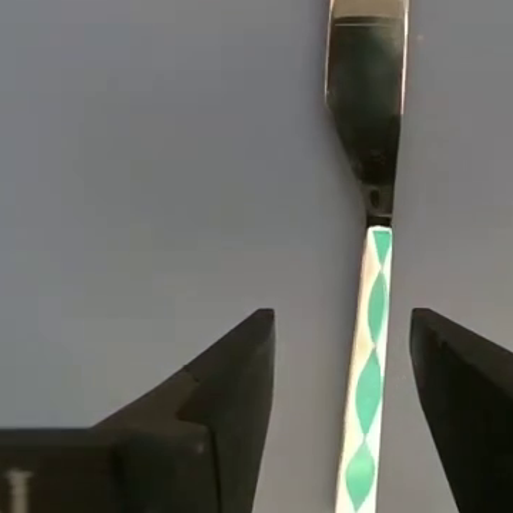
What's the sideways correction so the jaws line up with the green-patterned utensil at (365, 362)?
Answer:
Right: 0.7 cm
